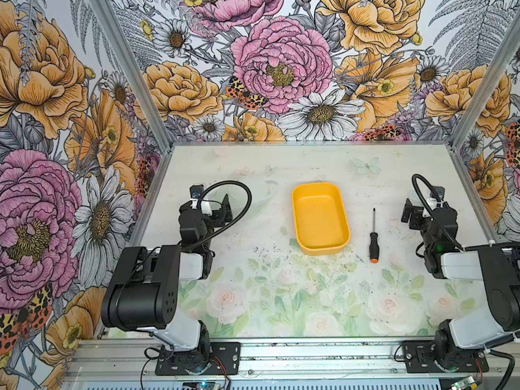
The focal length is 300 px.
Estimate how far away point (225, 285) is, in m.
0.88
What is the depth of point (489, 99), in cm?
107.4
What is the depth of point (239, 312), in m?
0.83
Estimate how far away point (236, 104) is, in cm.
113.6
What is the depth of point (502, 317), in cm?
47.6
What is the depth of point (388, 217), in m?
1.03
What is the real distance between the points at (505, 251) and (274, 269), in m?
0.60
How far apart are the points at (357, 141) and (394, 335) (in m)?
0.74
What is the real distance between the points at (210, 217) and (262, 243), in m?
0.21
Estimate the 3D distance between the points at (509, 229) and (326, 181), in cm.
61.5
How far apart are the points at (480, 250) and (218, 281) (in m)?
0.68
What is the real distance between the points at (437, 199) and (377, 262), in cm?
26.5
